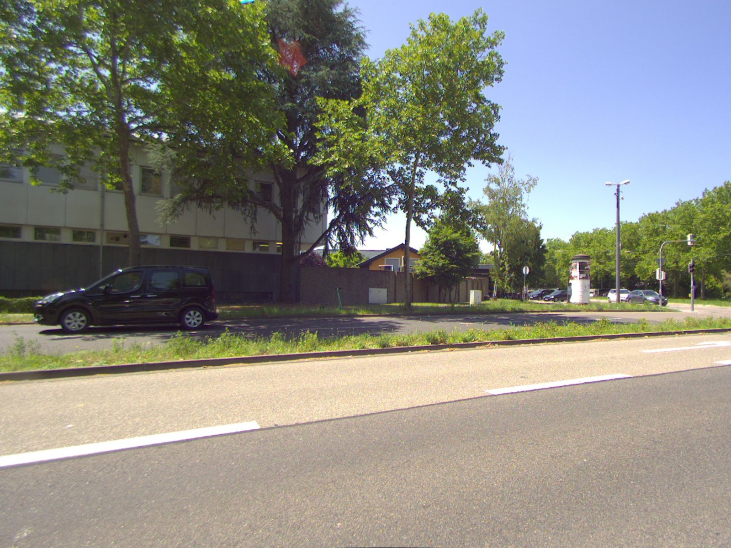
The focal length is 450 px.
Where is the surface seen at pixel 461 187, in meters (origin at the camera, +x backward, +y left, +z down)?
(-20.28, -4.39, -3.81)

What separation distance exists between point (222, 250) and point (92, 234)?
645 centimetres

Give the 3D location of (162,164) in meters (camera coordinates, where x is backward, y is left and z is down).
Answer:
(-21.62, 9.42, -4.92)

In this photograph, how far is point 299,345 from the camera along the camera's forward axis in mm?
8867

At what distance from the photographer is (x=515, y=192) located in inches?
1662

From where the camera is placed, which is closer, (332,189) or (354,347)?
(354,347)

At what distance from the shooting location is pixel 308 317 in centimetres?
1675

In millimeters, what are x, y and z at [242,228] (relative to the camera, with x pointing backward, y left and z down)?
(-27034, 7234, -2563)

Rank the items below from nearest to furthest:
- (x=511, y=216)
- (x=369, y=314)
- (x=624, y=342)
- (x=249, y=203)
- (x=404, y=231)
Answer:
(x=624, y=342), (x=369, y=314), (x=404, y=231), (x=249, y=203), (x=511, y=216)

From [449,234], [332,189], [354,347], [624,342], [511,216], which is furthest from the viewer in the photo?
[511,216]

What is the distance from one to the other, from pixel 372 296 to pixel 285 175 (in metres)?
11.1

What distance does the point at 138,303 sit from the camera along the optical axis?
40.5ft

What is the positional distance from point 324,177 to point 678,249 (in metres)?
66.9

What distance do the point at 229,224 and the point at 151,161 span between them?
5046mm

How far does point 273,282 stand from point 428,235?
43.4ft

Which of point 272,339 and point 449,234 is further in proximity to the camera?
point 449,234

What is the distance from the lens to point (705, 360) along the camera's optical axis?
26.9ft

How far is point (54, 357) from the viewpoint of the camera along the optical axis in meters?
7.29

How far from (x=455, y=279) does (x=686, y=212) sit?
5547cm

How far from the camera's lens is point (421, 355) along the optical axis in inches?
339

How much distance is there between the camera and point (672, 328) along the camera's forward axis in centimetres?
1371

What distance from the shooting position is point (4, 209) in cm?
2223
